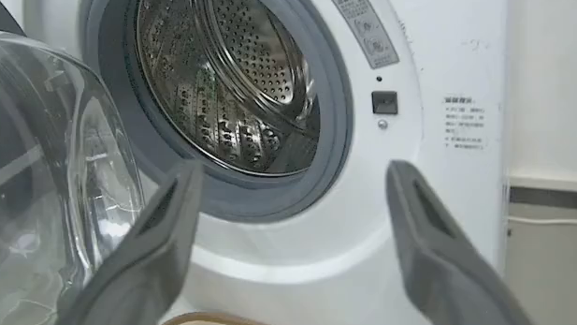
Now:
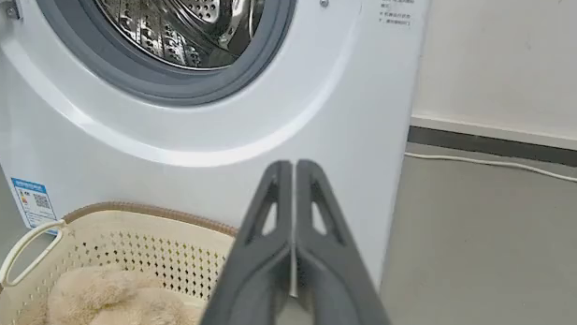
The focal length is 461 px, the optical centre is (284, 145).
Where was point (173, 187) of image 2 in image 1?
[254, 300]
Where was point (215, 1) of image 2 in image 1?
[288, 83]
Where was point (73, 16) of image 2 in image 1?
[146, 142]
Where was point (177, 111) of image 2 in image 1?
[249, 228]
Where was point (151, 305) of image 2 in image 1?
out of view
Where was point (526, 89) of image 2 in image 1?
out of view
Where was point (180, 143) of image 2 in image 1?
[256, 257]
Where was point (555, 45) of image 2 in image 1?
out of view
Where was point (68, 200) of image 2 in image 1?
hidden
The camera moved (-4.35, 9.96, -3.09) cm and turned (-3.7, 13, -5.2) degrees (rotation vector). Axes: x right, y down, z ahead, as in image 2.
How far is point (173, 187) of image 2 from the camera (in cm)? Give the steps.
Same point in image 1: (254, 300)
Lens distortion: small
With the camera's turn undone = (254, 300) rotated by (3.7, -13, 5.2) degrees = (134, 265)
Disparity in y = 265 - 187 = 78 px
Pixels from centre = 265 - 145 = 120 px
Depth = (focal length · move down - pixels from centre · move ahead) / disparity = (461 · 9.96 - 120 · (-3.09)) / 78 = (4591.56 - (-370.8)) / 78 = 4962.36 / 78 = 63.6 cm
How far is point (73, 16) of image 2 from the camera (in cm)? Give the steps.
Same point in image 1: (146, 142)
Lens distortion: small
With the camera's turn undone = (146, 142) rotated by (3.7, -13, 5.2) degrees = (23, 91)
Disparity in y = 91 - 16 = 75 px
Pixels from centre = 91 - 145 = -54 px
Depth = (focal length · move down - pixels from centre · move ahead) / disparity = (461 · 9.96 - (-54) · (-3.09)) / 75 = (4591.56 - 166.86) / 75 = 4424.7 / 75 = 59.0 cm
